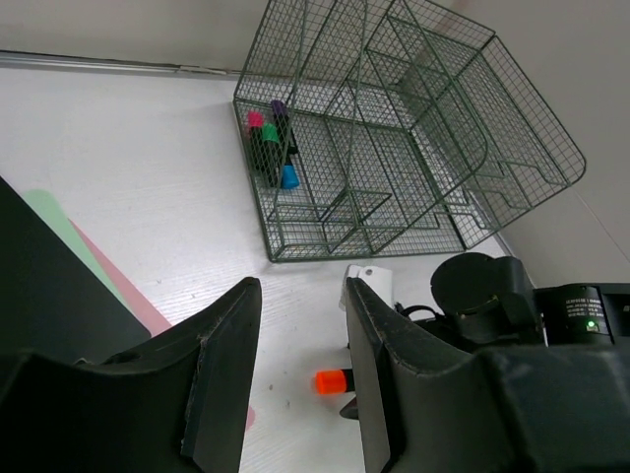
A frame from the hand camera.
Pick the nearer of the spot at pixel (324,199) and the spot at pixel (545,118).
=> spot at pixel (324,199)
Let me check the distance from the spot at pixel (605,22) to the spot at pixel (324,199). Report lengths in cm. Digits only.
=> 54.3
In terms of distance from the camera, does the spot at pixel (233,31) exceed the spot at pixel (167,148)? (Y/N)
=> Y
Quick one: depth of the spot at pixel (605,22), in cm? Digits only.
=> 62.2
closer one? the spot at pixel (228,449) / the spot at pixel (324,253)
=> spot at pixel (228,449)
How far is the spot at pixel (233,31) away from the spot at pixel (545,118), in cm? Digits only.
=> 58.9
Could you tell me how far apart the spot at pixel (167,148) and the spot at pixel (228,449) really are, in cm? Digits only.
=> 50.4
